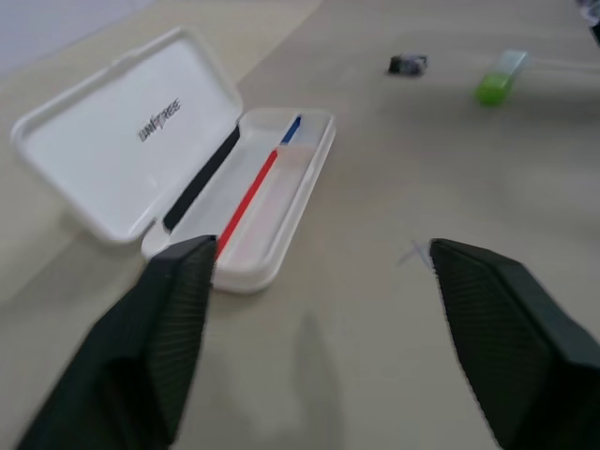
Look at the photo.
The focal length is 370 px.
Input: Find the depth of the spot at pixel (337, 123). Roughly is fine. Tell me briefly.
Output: Somewhere near 13 inches.
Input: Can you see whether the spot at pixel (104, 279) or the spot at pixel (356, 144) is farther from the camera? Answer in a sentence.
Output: The spot at pixel (356, 144) is the more distant one.
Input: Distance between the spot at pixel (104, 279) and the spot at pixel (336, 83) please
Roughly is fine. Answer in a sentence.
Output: They're about 12 inches apart.
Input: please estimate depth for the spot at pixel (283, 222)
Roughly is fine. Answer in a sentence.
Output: The camera is 9 inches from the spot at pixel (283, 222).
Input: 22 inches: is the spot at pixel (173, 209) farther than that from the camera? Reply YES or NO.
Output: NO
